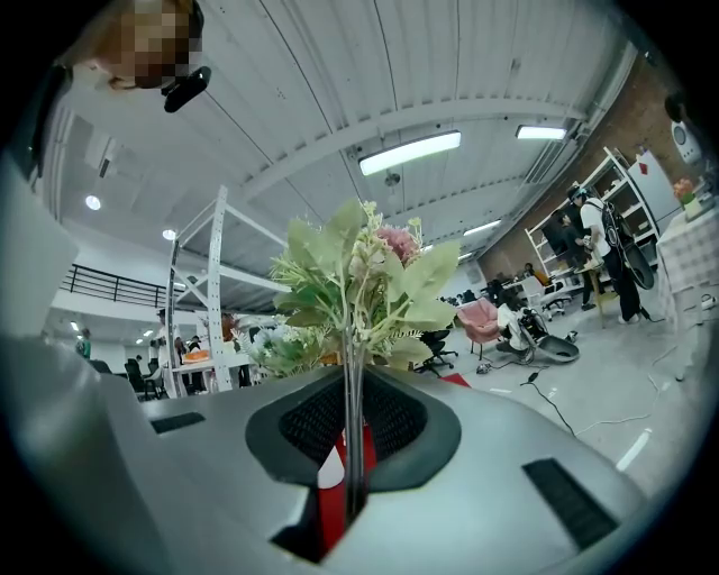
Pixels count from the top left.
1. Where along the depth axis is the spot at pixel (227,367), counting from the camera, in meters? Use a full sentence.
In camera coordinates, the spot at pixel (227,367) has a depth of 0.534 m.
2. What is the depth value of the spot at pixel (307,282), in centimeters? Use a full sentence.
The range from the camera to the spot at pixel (307,282) is 11.4 cm.
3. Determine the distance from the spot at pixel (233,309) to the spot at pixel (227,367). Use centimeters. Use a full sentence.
The segment joining the spot at pixel (233,309) and the spot at pixel (227,367) has a length of 91.7 cm.
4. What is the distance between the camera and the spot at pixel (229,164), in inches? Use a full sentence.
From the lens, the spot at pixel (229,164) is about 51.3 in away.
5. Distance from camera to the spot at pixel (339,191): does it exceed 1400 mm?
Yes
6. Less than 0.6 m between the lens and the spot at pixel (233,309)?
No
